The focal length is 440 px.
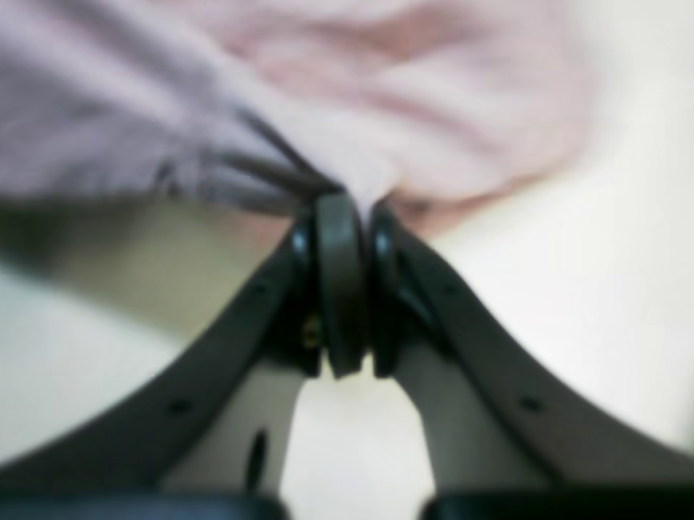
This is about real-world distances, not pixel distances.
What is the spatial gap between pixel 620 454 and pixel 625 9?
309 mm

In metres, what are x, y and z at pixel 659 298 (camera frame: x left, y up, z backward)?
(-0.189, -0.023, -0.257)

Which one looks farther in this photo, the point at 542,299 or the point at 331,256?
the point at 542,299

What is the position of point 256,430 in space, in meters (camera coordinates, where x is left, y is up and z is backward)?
(0.015, -0.028, -0.072)

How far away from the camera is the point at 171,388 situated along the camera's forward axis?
0.202 feet

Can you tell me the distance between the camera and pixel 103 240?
22.5 centimetres

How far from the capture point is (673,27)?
262 millimetres

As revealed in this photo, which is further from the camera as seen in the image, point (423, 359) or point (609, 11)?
point (609, 11)

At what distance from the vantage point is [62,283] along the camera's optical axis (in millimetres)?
229

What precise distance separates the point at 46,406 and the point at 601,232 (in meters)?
0.32

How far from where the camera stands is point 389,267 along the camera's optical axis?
0.10 metres

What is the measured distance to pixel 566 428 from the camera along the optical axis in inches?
2.08

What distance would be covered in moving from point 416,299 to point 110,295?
0.656 feet

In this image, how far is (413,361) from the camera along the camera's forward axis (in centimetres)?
8.9

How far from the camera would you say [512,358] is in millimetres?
66

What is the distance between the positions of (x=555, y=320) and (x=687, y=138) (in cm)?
14.2

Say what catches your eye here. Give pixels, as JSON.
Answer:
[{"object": "t-shirt", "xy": [88, 88]}]

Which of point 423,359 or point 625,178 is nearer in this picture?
point 423,359
